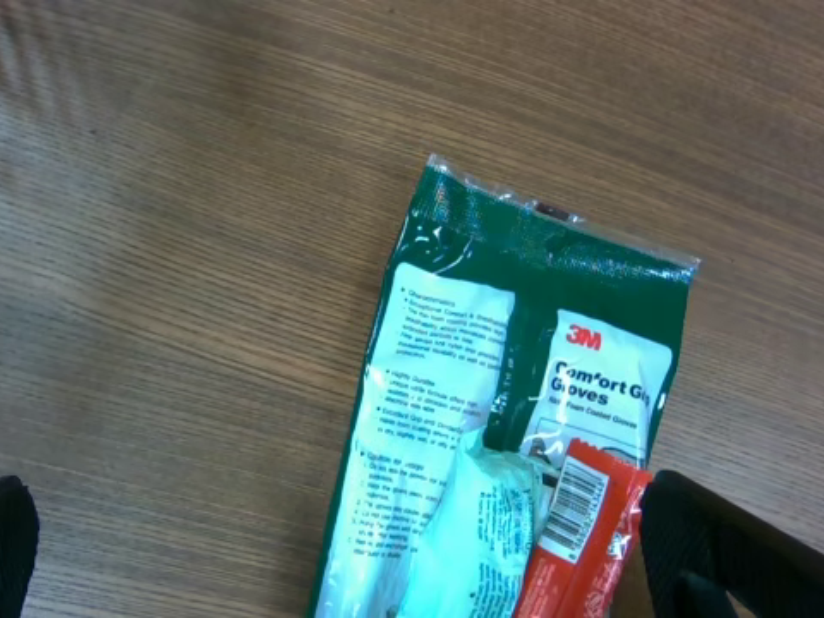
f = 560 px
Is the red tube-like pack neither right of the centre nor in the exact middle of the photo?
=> no
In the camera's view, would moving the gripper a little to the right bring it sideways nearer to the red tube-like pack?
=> yes
